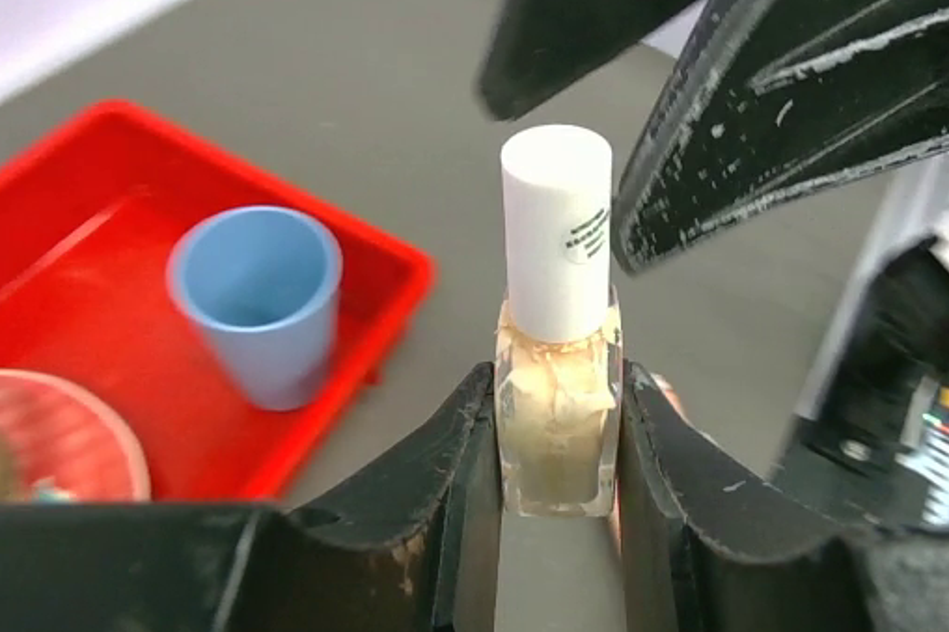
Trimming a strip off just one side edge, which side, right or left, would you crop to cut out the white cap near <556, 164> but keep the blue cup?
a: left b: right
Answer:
b
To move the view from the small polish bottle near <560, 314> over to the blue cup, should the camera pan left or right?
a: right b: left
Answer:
b
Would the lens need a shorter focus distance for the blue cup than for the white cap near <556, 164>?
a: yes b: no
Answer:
b
